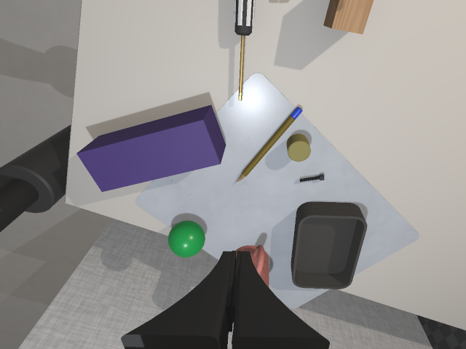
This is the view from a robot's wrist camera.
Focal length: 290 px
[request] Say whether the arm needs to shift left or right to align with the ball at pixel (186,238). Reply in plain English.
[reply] Pretty sure it's left.
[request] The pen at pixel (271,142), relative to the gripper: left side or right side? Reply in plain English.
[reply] Right, no doubt.
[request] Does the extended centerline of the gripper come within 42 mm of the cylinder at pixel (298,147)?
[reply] No.
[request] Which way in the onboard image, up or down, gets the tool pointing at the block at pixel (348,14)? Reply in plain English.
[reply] The answer is up.
